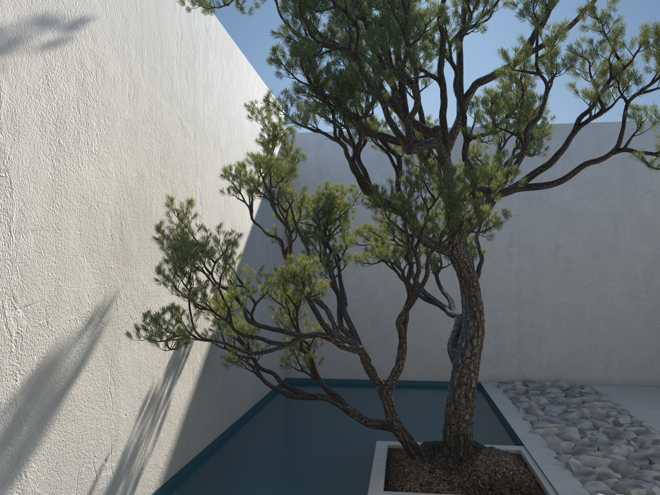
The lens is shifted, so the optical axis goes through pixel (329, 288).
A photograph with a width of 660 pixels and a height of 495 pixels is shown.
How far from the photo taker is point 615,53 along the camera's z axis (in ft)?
7.73

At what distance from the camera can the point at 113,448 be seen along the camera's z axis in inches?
104

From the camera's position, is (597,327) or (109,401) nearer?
(109,401)

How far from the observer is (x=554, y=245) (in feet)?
19.8

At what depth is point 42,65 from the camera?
6.93 ft

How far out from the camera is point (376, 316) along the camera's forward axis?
20.7 feet

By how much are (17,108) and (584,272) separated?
5.54m

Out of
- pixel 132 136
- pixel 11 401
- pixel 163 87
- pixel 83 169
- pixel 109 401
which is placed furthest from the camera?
pixel 163 87

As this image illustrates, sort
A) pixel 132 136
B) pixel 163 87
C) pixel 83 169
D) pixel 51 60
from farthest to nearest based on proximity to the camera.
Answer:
pixel 163 87 → pixel 132 136 → pixel 83 169 → pixel 51 60

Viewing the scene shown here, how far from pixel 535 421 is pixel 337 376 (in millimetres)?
2484

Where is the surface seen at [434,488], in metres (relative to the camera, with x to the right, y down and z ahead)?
(0.57, 1.09, 3.11)

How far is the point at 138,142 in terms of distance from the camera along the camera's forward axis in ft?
9.42

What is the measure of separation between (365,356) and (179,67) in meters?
2.04

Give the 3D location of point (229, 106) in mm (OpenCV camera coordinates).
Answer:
(-769, -1398, 4374)

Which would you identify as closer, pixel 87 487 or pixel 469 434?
pixel 87 487

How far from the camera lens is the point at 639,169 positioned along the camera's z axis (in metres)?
5.92

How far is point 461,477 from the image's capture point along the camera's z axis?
10.4 feet

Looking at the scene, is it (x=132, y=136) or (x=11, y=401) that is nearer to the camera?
(x=11, y=401)

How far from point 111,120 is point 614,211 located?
5.20 metres

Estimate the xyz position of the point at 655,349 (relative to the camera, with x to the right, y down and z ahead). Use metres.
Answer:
(3.40, 0.63, 5.94)

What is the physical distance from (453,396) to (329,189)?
1631 millimetres

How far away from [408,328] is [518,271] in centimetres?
132

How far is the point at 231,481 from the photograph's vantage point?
132 inches
